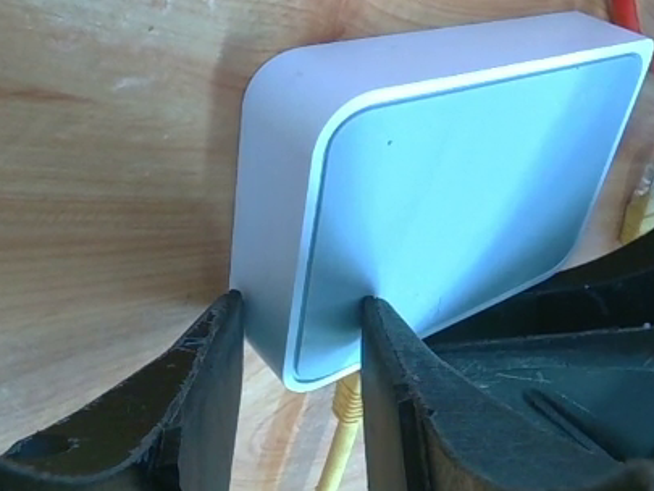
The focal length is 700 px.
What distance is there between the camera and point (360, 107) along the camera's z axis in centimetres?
11.5

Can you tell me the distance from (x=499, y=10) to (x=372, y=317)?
0.08 meters

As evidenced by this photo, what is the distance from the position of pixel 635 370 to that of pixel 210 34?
12.0cm

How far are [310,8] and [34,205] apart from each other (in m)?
0.06

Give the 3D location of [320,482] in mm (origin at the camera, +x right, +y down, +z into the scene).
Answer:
(-2, 74, 219)

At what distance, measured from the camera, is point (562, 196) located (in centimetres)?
17.9

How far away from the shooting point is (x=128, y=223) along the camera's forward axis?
12.6 cm

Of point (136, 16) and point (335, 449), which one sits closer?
point (136, 16)

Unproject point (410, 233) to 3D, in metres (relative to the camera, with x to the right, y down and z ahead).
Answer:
(0.017, -0.003, 0.144)

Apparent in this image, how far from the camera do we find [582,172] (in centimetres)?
17.7

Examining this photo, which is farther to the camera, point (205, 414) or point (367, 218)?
point (367, 218)

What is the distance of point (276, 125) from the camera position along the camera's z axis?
0.390 feet

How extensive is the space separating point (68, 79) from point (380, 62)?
0.05 m

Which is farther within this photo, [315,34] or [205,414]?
[315,34]

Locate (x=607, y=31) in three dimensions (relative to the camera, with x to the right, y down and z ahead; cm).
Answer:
(6.5, -5.0, 16.2)

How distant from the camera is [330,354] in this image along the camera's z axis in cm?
14.8

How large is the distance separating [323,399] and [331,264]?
0.264ft

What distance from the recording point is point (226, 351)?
4.55 inches

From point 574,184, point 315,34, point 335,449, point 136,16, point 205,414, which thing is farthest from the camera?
point 335,449

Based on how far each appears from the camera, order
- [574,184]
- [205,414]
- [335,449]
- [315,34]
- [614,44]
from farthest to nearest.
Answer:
[335,449], [574,184], [614,44], [315,34], [205,414]

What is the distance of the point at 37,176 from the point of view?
0.362ft

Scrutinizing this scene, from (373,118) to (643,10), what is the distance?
4.90 inches

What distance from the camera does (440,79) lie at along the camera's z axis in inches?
4.90
